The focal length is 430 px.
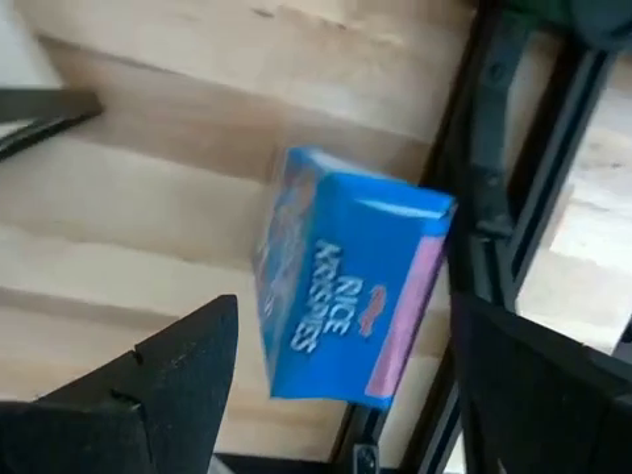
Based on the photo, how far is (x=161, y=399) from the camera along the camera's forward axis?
6.2 centimetres

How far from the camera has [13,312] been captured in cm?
23.8

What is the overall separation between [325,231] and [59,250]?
0.183 meters

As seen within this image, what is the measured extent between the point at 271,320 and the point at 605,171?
0.240 m

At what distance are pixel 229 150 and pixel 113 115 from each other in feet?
0.199

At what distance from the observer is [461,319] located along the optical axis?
0.100 m

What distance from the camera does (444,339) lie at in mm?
287

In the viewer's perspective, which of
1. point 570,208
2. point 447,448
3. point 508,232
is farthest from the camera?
point 447,448

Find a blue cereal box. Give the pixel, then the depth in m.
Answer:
(349,296), 0.122 m

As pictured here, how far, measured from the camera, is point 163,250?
240mm

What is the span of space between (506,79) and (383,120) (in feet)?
0.209

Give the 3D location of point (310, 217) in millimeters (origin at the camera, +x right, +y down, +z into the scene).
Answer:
(-2, -6, 125)

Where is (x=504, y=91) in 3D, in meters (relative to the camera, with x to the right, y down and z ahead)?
(0.095, -0.073, 0.214)

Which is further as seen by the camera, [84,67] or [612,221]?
[612,221]

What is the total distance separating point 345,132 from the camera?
0.773 feet

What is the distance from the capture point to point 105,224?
0.231 metres

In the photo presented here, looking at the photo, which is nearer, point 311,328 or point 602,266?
point 311,328

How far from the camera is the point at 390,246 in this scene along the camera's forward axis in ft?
0.388
